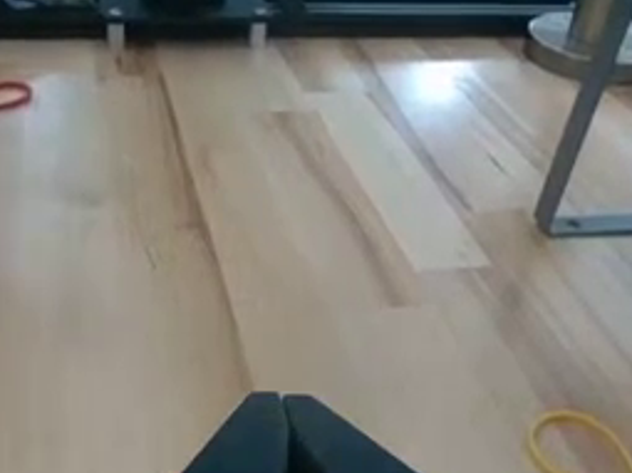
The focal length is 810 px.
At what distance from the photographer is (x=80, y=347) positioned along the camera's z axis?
0.317 metres

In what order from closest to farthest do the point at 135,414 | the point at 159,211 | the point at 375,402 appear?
the point at 135,414
the point at 375,402
the point at 159,211

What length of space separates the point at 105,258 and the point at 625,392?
233 mm

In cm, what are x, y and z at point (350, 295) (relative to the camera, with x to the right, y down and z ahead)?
(1.5, 2.8, 37.2)

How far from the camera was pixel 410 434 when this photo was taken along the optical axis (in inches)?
11.94

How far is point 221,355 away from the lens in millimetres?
326

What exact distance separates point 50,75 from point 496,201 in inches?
11.91

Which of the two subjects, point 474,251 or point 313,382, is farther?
point 474,251

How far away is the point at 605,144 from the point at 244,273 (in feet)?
0.936

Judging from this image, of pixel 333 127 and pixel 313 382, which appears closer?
pixel 313 382

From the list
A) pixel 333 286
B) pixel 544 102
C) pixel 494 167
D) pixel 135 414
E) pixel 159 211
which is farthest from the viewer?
pixel 544 102

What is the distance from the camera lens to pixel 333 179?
46.0 centimetres

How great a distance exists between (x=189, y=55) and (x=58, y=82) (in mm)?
107

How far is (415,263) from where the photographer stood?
0.400 meters

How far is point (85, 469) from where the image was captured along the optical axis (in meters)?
0.267

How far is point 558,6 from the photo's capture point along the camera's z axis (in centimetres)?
72.3

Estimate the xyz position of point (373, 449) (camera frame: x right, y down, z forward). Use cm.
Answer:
(0.6, 2.3, 8.6)

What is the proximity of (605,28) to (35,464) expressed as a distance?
30.7 centimetres

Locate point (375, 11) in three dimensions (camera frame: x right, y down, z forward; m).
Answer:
(0.045, -0.179, 0.665)

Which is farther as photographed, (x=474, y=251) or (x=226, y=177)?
(x=226, y=177)

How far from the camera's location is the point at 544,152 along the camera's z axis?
523 millimetres

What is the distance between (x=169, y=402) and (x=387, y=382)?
0.289ft

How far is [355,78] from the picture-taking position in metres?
0.590
